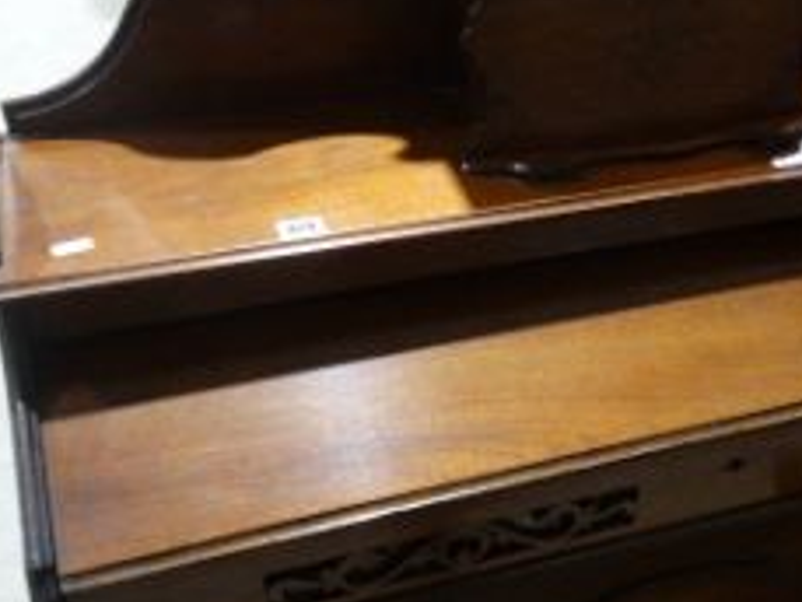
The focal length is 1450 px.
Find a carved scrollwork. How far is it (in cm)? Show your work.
Pixel: (450, 551)
Endpoints: (267, 596), (639, 498)
Apparent size = √((639 − 267)² + (596 − 498)²) = 385 px
Physical size ≈ 35.6 cm
Depth = focal length × physical size / apparent size = 1450 × 35.6 / 385 = 134.1 cm
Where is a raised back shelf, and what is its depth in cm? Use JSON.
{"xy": [530, 71], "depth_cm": 140.3}
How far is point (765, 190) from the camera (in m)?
1.478
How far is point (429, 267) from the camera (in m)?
1.398
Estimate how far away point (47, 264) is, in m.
1.284
